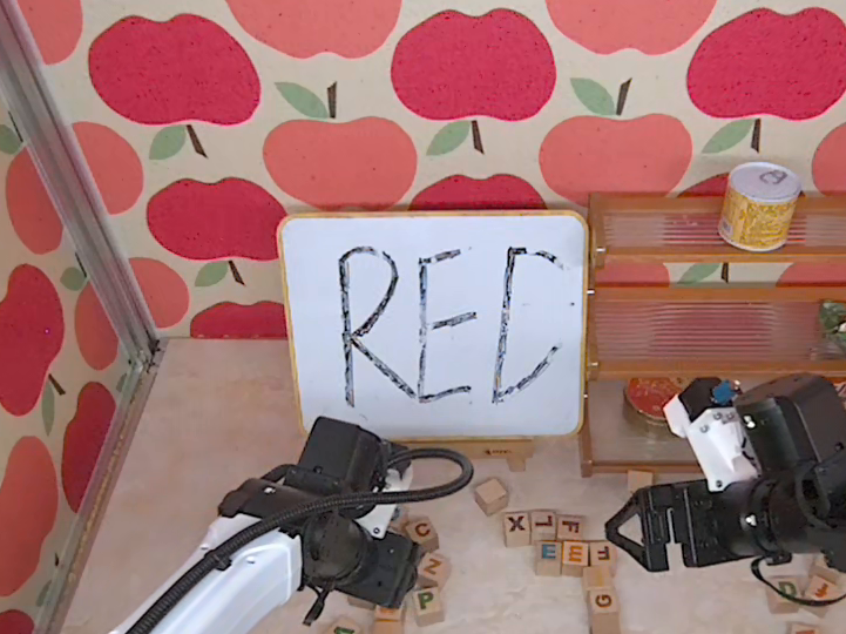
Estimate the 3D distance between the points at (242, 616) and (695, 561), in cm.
32.7
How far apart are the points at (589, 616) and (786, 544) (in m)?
0.377
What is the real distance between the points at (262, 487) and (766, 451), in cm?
36.8
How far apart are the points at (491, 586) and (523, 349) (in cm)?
27.8
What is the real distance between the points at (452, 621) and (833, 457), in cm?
51.9
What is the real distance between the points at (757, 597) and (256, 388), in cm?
70.4
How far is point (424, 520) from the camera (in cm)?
101.9
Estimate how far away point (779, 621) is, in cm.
94.9
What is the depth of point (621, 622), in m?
0.951
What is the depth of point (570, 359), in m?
1.014
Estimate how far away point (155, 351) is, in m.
1.251
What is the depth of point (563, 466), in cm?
108.7
